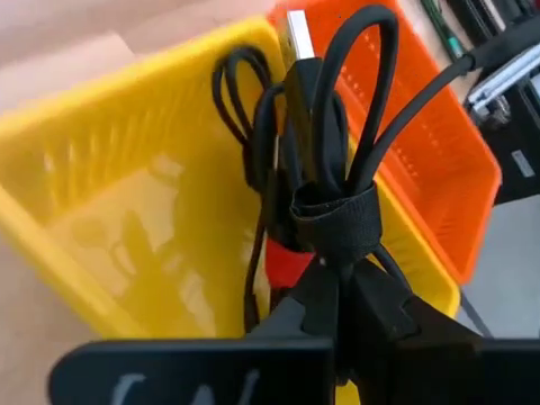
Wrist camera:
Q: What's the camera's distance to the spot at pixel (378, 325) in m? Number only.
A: 0.064
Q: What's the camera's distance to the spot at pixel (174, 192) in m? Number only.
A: 0.173
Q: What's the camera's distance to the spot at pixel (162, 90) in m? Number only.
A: 0.127
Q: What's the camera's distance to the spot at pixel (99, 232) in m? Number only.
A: 0.152
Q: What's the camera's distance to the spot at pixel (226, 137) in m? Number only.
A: 0.195
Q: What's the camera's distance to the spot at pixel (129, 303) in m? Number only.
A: 0.150
